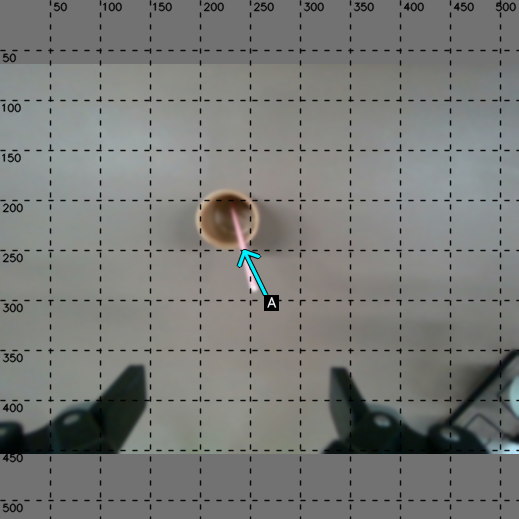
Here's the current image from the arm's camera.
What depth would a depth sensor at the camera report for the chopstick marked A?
15.7 in.
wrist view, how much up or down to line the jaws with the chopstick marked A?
Up: 1.7 in.
